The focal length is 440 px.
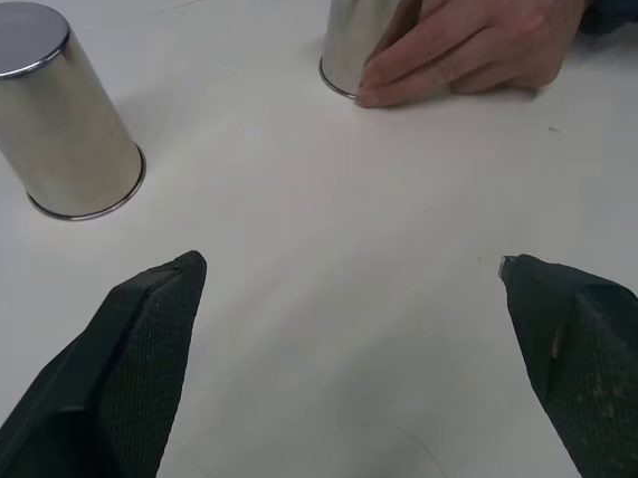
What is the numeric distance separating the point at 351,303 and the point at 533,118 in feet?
0.567

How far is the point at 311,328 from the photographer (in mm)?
195

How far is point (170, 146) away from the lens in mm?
252

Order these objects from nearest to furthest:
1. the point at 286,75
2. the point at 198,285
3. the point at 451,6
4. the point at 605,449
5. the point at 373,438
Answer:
1. the point at 605,449
2. the point at 198,285
3. the point at 373,438
4. the point at 451,6
5. the point at 286,75

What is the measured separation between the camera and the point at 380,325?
7.67 inches

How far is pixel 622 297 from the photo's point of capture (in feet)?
0.231

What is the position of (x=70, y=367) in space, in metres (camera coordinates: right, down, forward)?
(-0.035, 0.018, 0.061)

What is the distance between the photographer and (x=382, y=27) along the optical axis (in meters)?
0.243

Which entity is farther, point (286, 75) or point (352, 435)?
point (286, 75)

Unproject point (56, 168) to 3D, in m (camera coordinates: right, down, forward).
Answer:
(-0.121, -0.033, 0.201)

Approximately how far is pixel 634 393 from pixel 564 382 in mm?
15

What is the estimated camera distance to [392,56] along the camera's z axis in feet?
0.806

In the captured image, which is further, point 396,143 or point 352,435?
point 396,143

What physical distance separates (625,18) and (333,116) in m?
0.190

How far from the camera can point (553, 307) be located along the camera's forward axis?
7.9cm

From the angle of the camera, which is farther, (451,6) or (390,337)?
(451,6)

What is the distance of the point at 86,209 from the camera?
0.733 ft

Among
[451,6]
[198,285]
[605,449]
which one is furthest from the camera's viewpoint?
[451,6]

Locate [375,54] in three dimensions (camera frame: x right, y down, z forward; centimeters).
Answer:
(3.3, -10.8, 25.5)

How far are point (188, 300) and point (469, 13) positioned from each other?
22.1 centimetres

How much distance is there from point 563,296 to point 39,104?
0.648ft

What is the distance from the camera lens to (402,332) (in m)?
0.191
